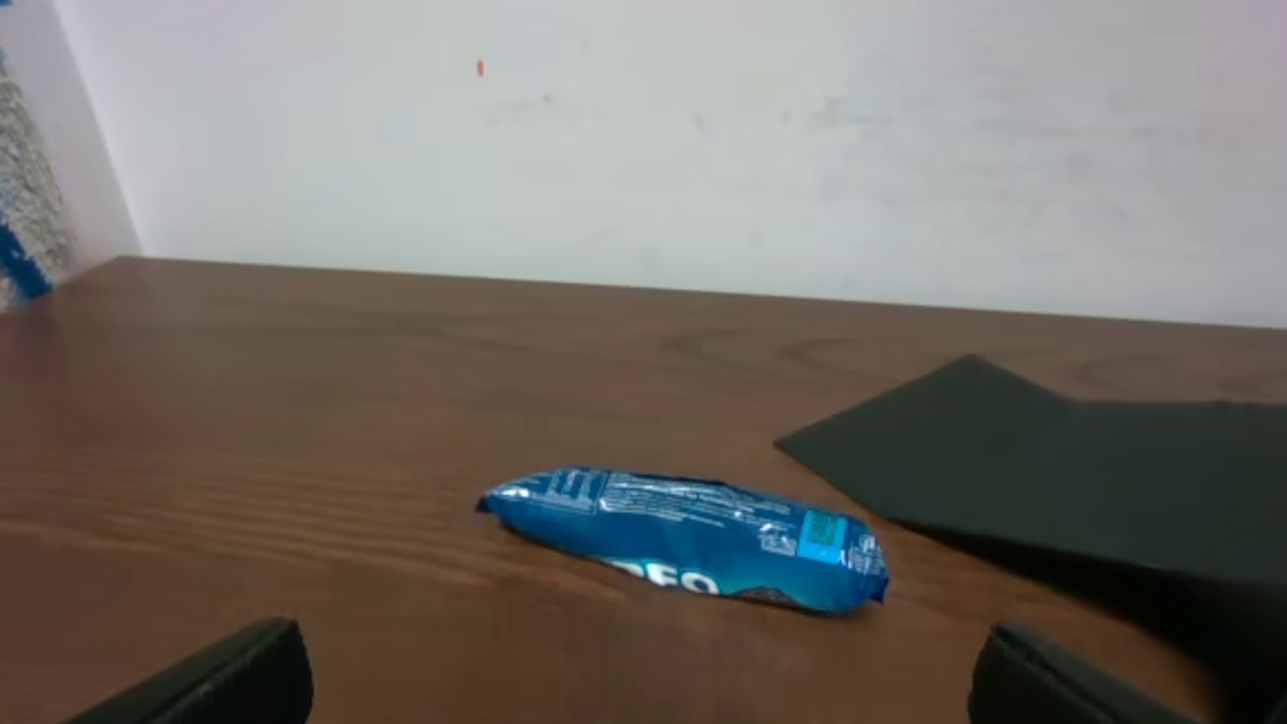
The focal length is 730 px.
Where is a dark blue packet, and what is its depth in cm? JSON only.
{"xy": [715, 537], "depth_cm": 31.2}
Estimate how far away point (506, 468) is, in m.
0.402
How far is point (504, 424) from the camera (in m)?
0.439
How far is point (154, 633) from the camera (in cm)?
30.0
